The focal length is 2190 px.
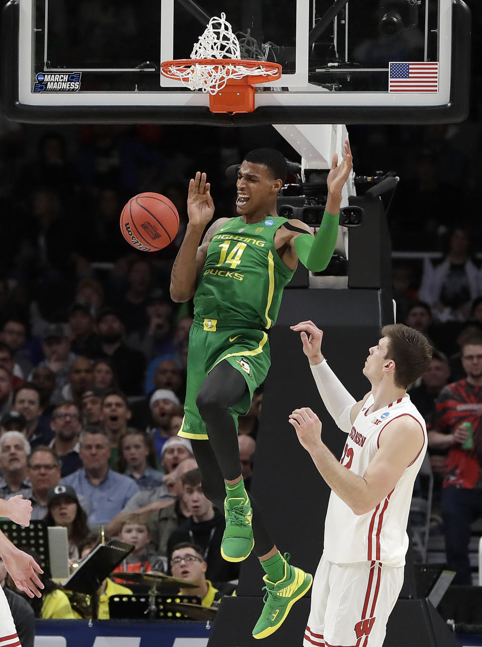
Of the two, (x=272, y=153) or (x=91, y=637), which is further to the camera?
(x=91, y=637)

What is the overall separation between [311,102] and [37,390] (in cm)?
1082

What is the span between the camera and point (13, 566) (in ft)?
32.9

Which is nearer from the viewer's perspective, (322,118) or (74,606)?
(322,118)

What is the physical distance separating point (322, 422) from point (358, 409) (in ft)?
7.92

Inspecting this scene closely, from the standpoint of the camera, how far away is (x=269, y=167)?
39.3 feet

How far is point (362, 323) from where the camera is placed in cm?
1427

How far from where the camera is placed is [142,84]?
1246 centimetres

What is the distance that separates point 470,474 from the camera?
18.5m

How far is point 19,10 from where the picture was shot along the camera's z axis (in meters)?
12.4

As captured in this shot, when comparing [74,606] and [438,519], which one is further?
[438,519]

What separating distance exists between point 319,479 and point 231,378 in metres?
2.86

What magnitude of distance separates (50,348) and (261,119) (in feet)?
41.4

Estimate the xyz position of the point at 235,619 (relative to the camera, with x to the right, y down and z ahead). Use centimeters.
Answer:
(-3, 180, 1329)

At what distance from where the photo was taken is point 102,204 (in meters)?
27.3

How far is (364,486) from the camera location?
1003 centimetres

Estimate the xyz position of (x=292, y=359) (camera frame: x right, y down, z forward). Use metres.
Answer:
(0.34, 0.23, 14.36)

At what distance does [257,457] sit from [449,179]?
46.2 feet

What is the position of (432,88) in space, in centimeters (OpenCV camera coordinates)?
(105, -129, 1204)

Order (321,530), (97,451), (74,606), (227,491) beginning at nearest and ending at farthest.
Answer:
(227,491) < (321,530) < (74,606) < (97,451)

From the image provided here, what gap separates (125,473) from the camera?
65.8ft

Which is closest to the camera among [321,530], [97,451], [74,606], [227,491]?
[227,491]

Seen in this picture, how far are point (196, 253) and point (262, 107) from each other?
3.06ft
